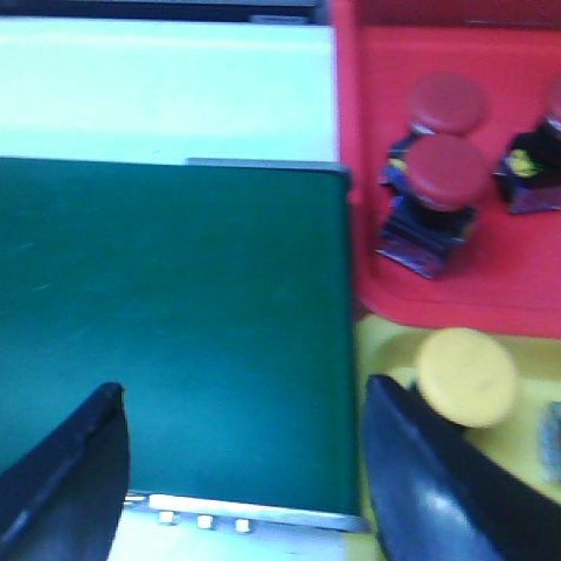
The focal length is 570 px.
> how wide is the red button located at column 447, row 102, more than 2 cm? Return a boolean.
true
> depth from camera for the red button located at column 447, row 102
about 28.0 cm
